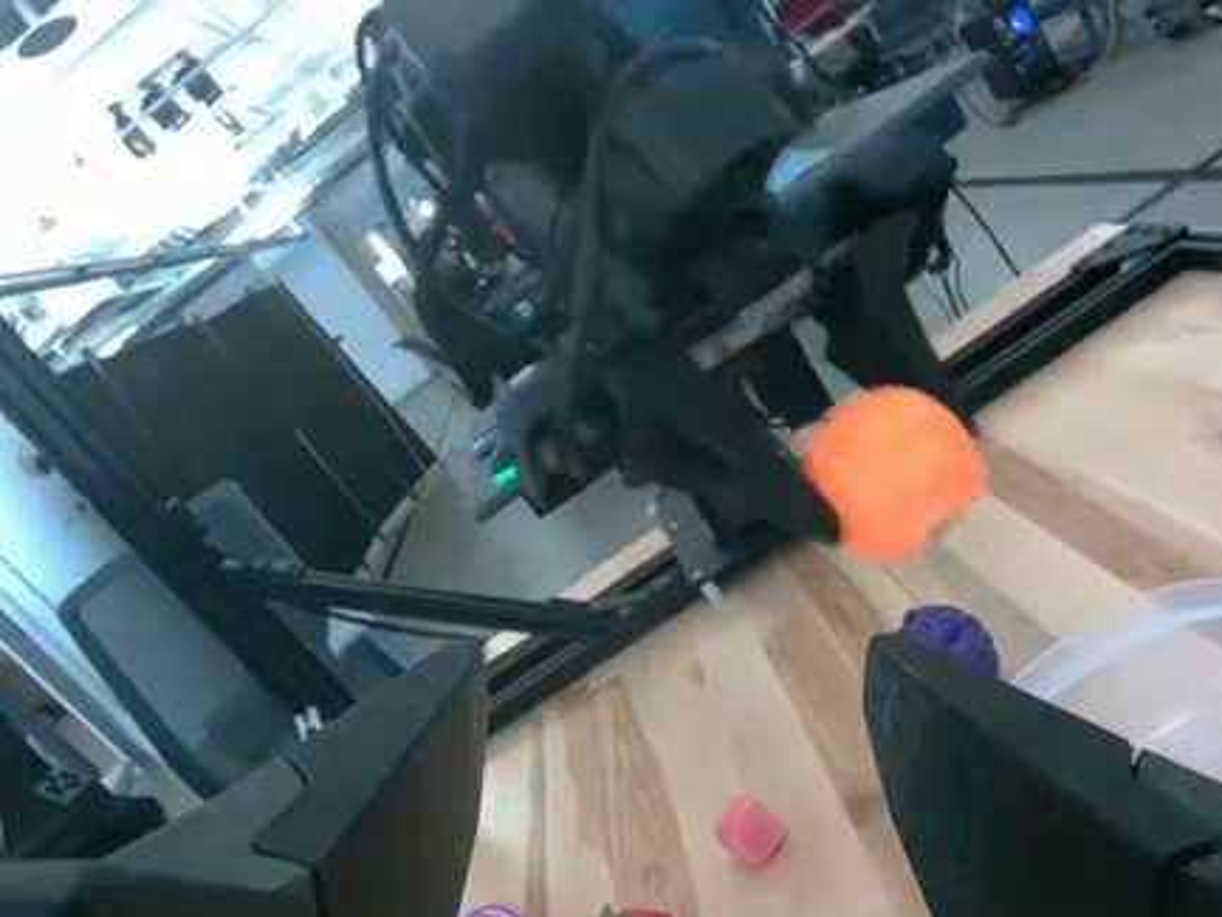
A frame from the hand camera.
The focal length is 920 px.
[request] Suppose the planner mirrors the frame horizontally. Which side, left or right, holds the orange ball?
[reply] left
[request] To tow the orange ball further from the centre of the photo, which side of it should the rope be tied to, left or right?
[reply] right
